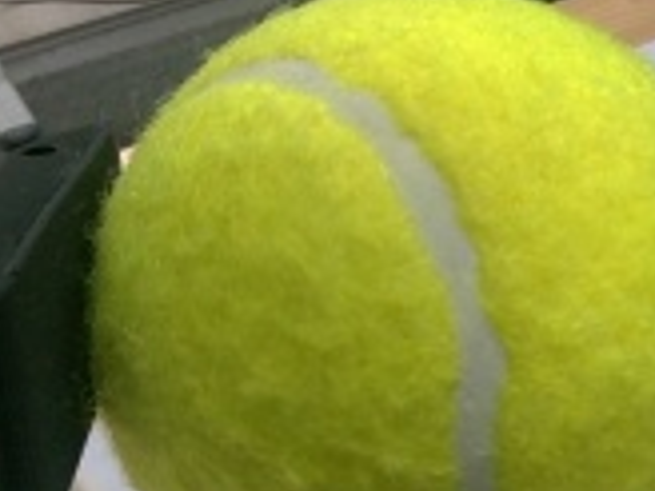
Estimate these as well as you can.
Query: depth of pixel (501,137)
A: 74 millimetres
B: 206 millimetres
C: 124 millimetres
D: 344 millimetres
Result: A: 74 millimetres
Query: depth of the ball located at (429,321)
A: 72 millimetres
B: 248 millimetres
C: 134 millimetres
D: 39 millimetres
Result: A: 72 millimetres
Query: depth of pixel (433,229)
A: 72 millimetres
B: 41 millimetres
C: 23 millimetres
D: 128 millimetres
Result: A: 72 millimetres
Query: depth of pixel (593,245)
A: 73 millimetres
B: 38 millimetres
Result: A: 73 millimetres
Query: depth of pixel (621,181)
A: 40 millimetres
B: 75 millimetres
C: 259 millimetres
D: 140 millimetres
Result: B: 75 millimetres
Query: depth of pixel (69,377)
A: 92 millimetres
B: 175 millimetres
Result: A: 92 millimetres
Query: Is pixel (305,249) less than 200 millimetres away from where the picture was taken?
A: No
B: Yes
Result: B: Yes
